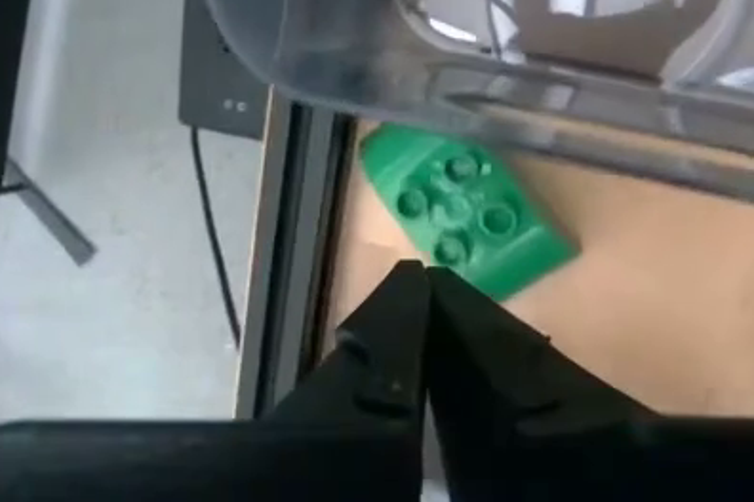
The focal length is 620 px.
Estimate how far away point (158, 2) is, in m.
1.146
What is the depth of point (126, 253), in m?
1.301
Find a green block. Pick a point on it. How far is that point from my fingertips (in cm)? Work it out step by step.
Where the fingertips would meet: at (431, 295), depth ≈ 11.0 cm
Green block: at (469, 208), depth ≈ 15.5 cm
Forward = object depth - fingertip depth = 15.5 - 11.0 = 4.5 cm
Right of the fingertips ≈ 1.4 cm
Down from the fingertips ≈ -1.4 cm
Distance = √(forward² + right² + down²) = √(4.5² + 1.4² + (-1.4)²) = 4.9 cm
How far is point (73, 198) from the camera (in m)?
1.311
